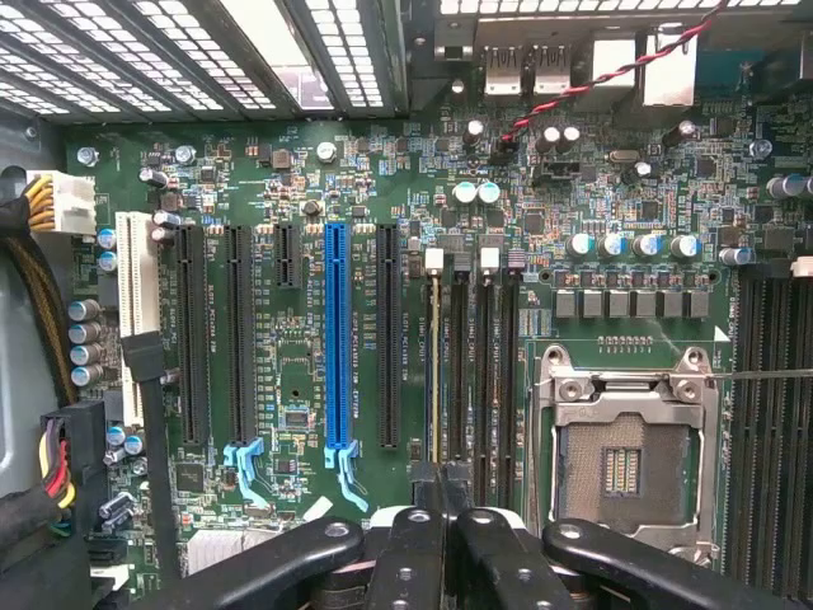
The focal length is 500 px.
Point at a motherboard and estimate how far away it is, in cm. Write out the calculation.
Pixel: (379, 298)
Endpoints: (87, 352), (792, 335)
Size in the image = sqrt((792 - 87)^2 + (352 - 335)^2) = 705 px
Real size: about 29.1 cm
Distance from the camera = focal length * real size / size in the image = 500 * 29.1 / 705 = 20.6 cm
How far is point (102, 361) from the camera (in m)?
0.21
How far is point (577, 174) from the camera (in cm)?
18.8
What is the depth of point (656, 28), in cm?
16.7
